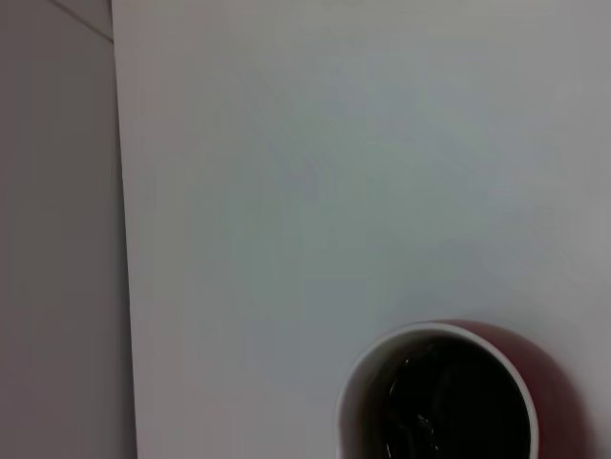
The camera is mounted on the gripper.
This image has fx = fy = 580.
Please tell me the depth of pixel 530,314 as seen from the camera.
~28.1cm
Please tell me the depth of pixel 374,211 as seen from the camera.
~34.1cm
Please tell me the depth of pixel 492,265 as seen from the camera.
~29.6cm
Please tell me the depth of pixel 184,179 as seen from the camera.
~43.5cm
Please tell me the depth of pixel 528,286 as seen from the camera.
~28.5cm
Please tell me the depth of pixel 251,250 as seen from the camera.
~38.4cm
